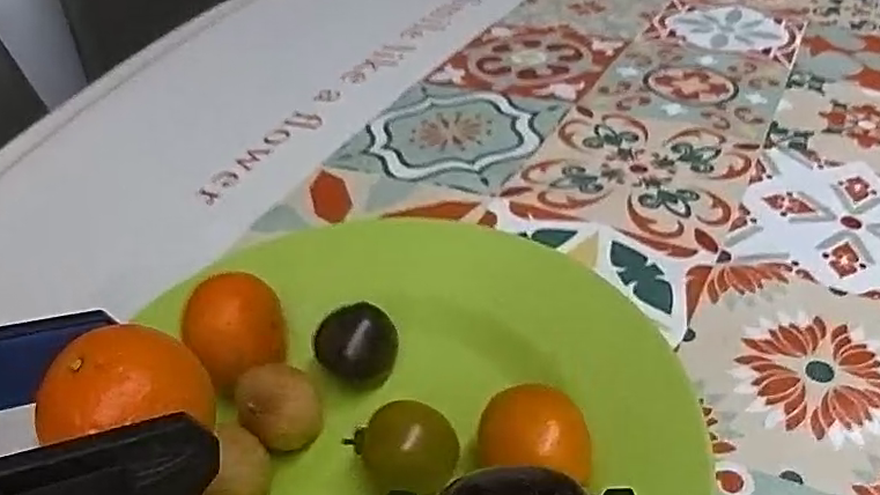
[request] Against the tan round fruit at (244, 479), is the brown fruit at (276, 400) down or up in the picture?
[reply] Up
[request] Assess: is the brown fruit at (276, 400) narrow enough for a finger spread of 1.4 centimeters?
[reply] No
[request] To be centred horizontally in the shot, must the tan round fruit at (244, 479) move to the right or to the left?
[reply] Right
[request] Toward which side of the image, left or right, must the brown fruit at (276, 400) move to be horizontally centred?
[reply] Right
